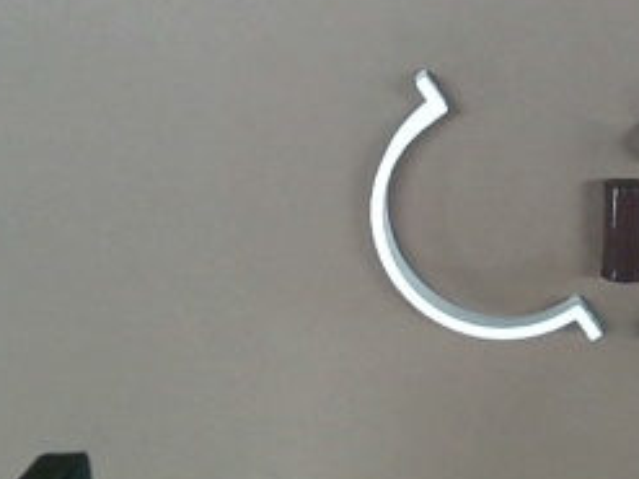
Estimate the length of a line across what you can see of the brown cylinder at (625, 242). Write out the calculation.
Real size ≈ 6.3 cm
Edges: (624, 281), (627, 180)
Apparent size = √((627 − 624)² + (281 − 180)²) = 101 px
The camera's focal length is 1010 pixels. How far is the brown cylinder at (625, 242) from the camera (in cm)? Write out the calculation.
Distance = focal length × real size ÷ apparent size = 1010 × 6.3 ÷ 101 = 63.0 cm
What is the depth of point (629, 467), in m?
0.668
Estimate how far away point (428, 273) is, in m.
0.653
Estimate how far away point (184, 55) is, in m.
0.639
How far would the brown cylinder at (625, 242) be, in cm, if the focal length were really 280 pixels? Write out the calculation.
Distance = focal length × real size ÷ apparent size = 280 × 6.3 ÷ 101 = 17.5 cm
